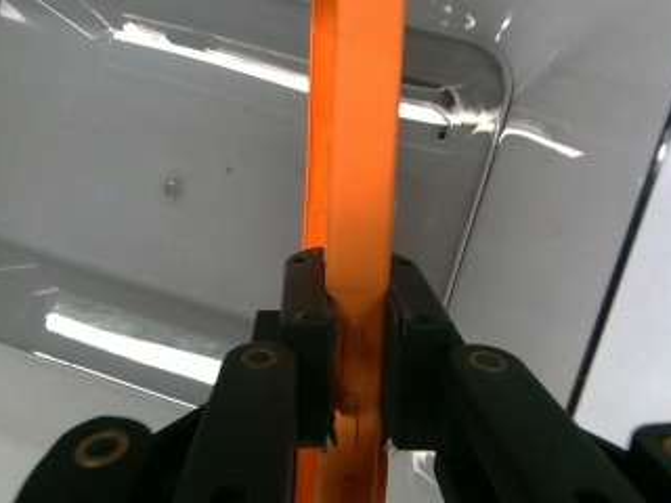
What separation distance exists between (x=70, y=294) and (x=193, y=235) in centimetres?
5.8

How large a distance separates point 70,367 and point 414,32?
0.623 feet

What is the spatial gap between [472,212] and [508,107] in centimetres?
4.0

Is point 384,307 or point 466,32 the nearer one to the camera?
point 384,307

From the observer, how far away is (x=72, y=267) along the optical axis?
17.8 centimetres

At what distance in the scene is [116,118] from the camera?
17.4cm

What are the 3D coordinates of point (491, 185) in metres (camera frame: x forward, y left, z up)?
(0.171, -0.057, 0.024)

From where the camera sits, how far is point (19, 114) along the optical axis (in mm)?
176

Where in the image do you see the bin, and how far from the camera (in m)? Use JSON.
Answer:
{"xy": [118, 210], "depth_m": 0.176}

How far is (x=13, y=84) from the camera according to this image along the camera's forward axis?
0.574ft

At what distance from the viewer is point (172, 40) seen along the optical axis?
0.171 metres

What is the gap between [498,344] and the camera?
175mm

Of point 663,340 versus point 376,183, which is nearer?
point 376,183

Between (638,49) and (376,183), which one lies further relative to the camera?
(638,49)

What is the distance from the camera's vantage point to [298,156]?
172mm

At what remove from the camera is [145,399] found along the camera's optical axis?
180mm

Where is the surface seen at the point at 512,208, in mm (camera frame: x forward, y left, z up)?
(172, -64, 16)

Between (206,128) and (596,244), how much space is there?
0.150m
